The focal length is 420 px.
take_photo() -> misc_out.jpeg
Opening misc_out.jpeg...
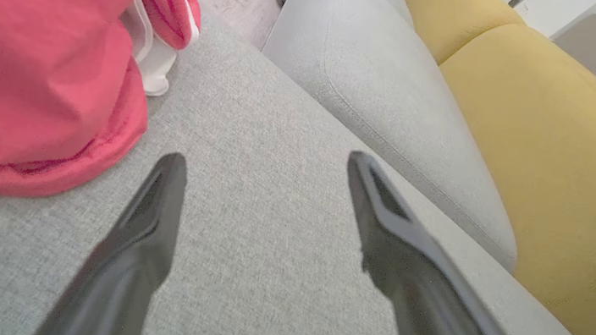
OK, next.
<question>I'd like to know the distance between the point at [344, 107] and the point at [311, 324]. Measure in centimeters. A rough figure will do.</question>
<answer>Around 46 cm.</answer>
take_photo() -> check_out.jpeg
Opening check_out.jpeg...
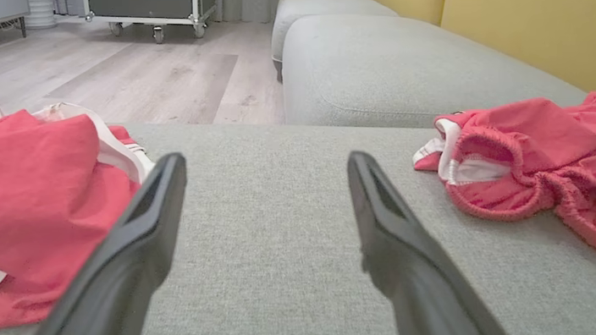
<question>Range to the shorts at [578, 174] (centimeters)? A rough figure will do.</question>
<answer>Around 32 cm.</answer>
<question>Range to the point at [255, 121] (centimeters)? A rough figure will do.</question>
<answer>Around 150 cm.</answer>
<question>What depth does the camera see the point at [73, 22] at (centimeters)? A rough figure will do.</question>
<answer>Around 306 cm.</answer>
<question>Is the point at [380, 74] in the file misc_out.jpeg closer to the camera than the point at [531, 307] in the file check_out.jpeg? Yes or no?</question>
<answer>No.</answer>
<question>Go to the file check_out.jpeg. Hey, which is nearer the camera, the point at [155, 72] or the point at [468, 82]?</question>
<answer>The point at [468, 82].</answer>
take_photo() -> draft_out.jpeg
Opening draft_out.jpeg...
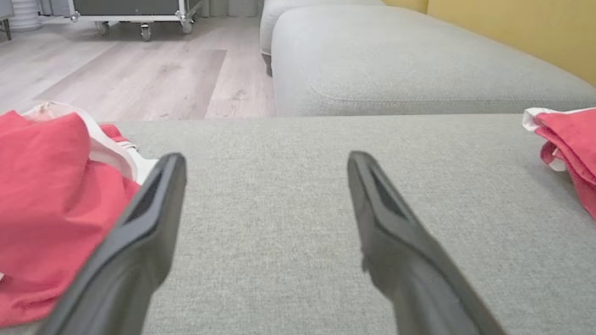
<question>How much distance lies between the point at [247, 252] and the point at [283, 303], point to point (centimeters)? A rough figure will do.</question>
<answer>Around 5 cm.</answer>
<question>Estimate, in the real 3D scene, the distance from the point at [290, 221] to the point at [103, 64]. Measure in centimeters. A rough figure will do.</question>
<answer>Around 210 cm.</answer>
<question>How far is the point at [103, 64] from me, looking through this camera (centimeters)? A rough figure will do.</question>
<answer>Around 205 cm.</answer>
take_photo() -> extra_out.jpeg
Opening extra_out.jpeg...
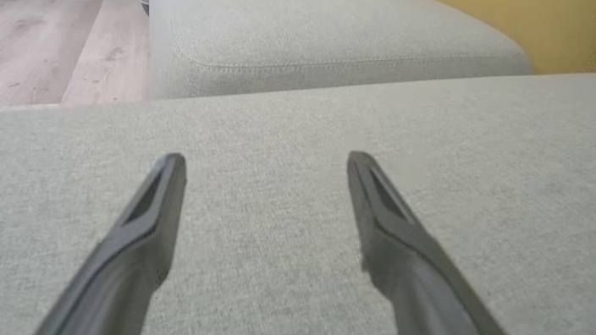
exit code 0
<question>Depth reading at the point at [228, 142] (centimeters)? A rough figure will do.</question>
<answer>Around 25 cm.</answer>
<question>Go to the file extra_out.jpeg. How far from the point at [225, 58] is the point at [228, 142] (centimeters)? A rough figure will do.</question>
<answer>Around 29 cm.</answer>
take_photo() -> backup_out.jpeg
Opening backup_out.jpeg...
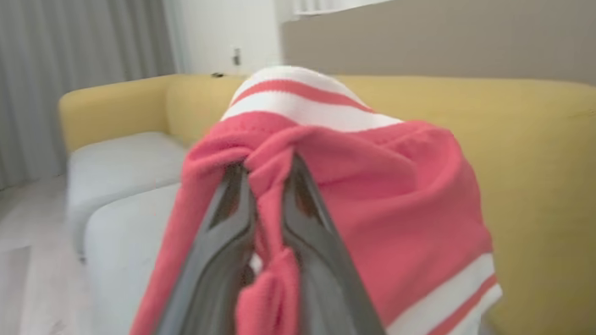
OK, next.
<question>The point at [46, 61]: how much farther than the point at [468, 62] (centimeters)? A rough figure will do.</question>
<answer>Around 187 cm.</answer>
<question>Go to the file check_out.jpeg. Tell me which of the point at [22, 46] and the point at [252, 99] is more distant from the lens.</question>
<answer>The point at [22, 46].</answer>
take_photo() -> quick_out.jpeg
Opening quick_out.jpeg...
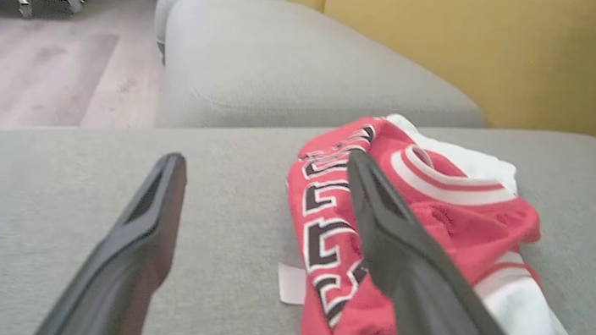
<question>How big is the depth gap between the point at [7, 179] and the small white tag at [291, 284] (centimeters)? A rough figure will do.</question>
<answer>Around 5 cm.</answer>
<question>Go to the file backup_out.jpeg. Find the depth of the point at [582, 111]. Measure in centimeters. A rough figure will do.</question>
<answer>Around 69 cm.</answer>
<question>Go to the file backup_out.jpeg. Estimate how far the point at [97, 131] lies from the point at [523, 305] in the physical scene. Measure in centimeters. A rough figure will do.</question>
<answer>Around 240 cm.</answer>
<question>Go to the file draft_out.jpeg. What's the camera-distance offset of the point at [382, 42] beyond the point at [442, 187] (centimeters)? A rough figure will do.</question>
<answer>Around 58 cm.</answer>
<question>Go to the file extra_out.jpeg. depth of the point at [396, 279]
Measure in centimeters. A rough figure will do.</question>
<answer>Around 8 cm.</answer>
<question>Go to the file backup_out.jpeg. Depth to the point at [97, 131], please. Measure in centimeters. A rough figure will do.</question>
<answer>Around 246 cm.</answer>
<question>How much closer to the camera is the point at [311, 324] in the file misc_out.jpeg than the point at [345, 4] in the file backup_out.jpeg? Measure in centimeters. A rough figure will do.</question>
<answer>154 cm.</answer>
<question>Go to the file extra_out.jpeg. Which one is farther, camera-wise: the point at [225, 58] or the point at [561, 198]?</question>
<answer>The point at [225, 58].</answer>
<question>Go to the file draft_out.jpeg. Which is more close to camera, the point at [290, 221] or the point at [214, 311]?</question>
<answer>The point at [214, 311].</answer>
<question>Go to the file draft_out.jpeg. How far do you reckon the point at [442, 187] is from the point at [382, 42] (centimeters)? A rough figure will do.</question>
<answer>Around 66 cm.</answer>
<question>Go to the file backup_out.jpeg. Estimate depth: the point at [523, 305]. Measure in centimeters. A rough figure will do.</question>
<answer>Around 72 cm.</answer>
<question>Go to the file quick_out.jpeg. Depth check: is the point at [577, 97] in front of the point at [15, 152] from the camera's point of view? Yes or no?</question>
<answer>No.</answer>
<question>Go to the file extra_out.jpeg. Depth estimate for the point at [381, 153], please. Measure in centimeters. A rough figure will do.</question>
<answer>Around 25 cm.</answer>
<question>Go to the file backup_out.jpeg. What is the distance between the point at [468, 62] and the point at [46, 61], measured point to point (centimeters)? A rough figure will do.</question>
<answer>Around 304 cm.</answer>
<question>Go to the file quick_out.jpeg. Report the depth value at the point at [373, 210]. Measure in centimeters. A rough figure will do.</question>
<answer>Around 9 cm.</answer>
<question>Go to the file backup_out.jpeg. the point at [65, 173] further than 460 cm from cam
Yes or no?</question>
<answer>No.</answer>
